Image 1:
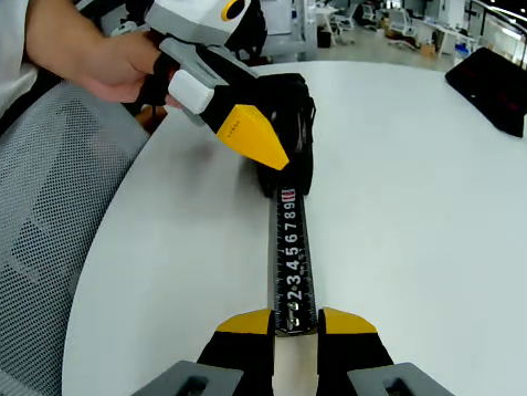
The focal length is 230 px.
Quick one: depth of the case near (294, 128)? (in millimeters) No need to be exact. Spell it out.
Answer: one hundred sixty-five millimetres
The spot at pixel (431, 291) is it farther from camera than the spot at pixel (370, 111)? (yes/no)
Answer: no
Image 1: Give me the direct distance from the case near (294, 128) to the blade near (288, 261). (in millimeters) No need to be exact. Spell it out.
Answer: ninety-five millimetres
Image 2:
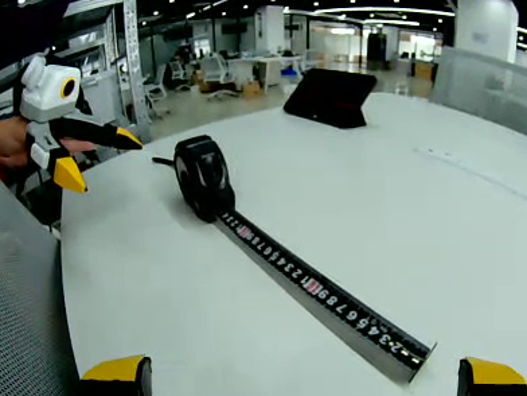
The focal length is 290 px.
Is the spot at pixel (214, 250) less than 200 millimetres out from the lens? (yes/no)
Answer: no
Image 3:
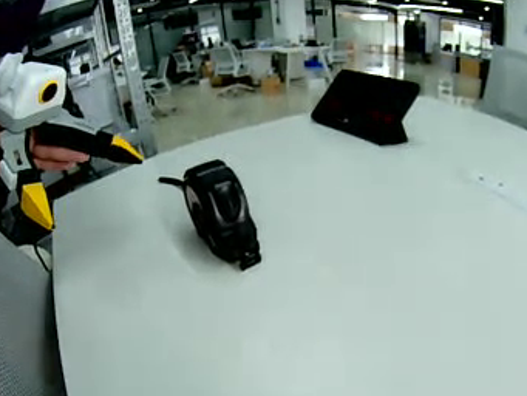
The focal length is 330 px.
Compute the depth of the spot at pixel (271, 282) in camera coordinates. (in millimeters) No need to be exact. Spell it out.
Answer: two hundred eighty-two millimetres
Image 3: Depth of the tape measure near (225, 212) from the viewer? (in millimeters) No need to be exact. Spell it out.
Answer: three hundred one millimetres
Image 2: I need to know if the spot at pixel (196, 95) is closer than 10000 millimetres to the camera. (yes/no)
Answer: yes
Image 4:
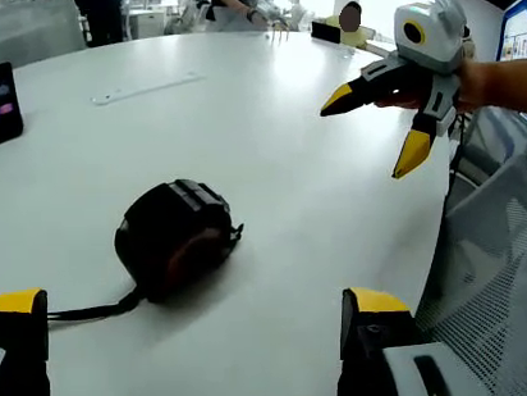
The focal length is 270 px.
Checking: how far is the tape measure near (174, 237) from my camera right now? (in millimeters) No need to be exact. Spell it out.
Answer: one hundred fifty-seven millimetres
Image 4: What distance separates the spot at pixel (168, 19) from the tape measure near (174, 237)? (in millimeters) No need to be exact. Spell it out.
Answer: three thousand nine hundred sixty-two millimetres
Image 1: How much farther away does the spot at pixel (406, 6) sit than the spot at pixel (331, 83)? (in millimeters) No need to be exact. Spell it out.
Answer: two thousand seven hundred seventy-five millimetres
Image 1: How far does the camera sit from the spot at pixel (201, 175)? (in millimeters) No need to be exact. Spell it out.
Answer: two hundred thirty-two millimetres
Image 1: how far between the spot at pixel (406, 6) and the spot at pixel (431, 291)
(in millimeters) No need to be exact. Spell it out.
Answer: six thousand eleven millimetres
